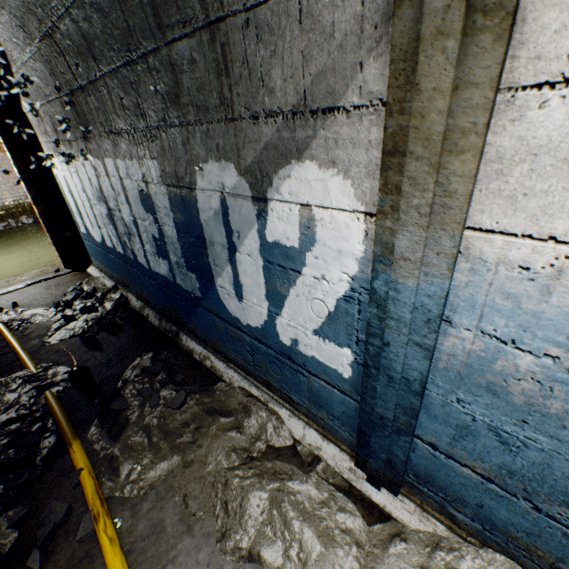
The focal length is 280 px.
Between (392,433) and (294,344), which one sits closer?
(392,433)

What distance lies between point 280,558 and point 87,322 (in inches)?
122

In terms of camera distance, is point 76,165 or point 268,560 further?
point 76,165

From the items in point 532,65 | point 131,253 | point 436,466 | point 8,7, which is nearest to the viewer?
point 532,65

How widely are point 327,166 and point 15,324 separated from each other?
4.24m

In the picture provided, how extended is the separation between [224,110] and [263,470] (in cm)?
199

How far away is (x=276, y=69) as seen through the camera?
1.03m

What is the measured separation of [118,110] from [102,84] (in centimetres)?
20

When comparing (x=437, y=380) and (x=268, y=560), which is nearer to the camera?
(x=437, y=380)

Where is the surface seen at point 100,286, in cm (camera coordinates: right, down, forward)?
(-265, 3, 409)

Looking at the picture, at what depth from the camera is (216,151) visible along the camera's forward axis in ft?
4.73

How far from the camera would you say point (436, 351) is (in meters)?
1.06

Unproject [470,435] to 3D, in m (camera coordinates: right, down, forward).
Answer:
(0.72, 0.58, 1.10)

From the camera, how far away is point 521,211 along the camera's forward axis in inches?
28.7

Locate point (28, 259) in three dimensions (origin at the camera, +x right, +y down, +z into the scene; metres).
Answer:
(-6.13, -0.61, 6.80)

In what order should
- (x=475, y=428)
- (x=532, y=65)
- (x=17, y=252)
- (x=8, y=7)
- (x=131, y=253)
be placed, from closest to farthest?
(x=532, y=65) → (x=475, y=428) → (x=8, y=7) → (x=131, y=253) → (x=17, y=252)

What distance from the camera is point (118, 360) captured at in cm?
279

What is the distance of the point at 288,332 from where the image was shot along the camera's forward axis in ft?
5.44

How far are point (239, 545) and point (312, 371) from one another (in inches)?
37.0

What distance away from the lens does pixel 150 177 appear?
2041 millimetres

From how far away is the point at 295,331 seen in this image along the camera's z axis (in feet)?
5.26

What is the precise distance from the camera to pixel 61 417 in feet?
7.16

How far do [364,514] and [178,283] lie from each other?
2094 mm
